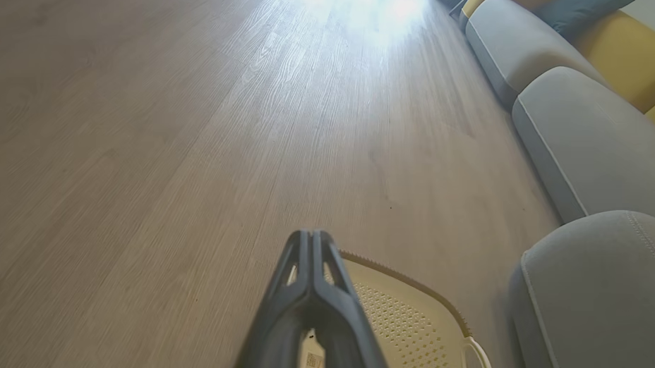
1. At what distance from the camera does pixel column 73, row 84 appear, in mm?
700 mm
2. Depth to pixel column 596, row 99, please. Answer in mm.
1348 mm
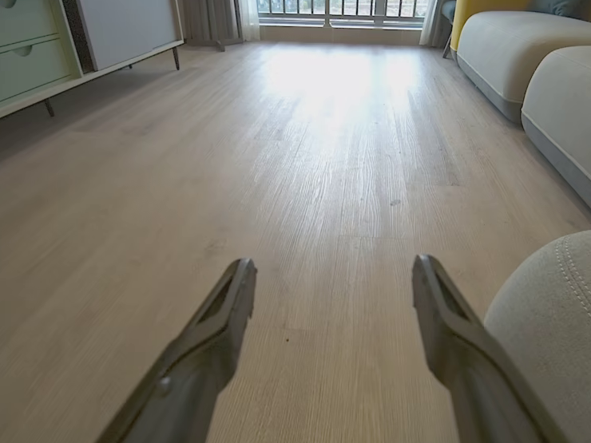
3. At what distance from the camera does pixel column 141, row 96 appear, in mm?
2024 mm
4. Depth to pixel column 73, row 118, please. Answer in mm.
1762 mm
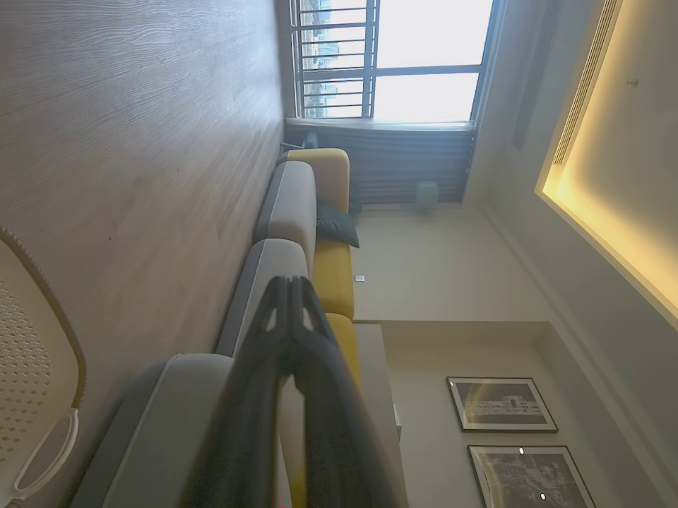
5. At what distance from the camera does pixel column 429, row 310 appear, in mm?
2869 mm
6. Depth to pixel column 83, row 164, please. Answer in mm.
640 mm
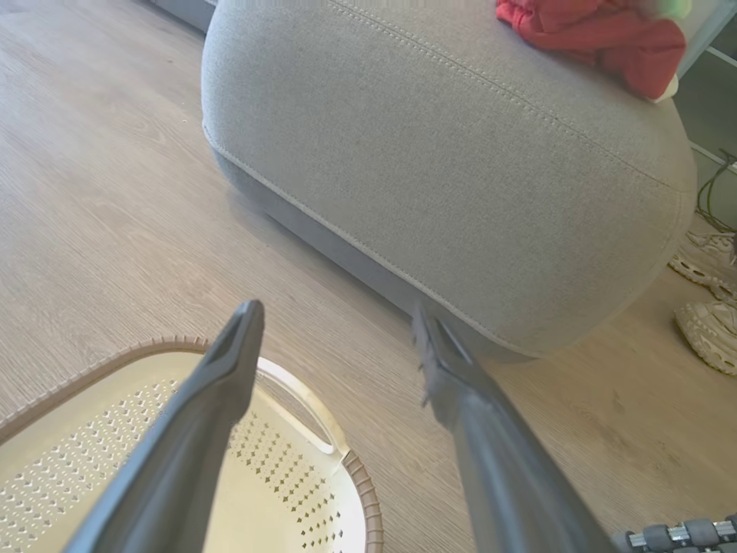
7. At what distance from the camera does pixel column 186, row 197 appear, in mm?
588 mm
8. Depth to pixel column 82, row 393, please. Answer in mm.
243 mm
